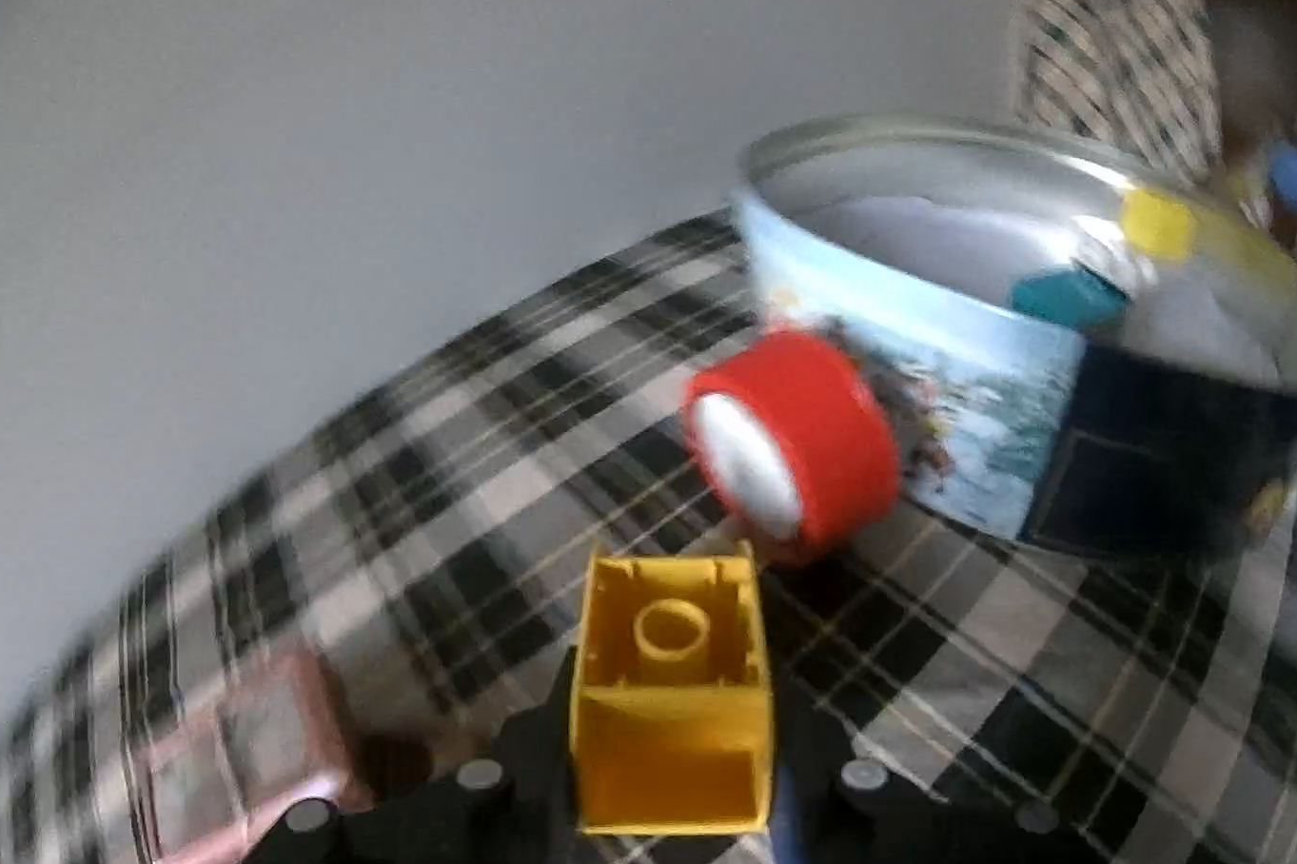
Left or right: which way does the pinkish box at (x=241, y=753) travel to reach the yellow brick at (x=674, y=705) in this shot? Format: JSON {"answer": "right"}
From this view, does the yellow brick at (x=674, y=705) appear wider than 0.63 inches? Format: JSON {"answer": true}
